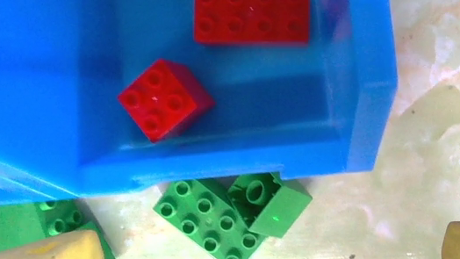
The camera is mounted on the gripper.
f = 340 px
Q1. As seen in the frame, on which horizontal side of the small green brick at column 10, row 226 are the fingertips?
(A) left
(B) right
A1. B

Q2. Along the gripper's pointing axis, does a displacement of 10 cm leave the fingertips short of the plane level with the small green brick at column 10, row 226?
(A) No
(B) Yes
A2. A

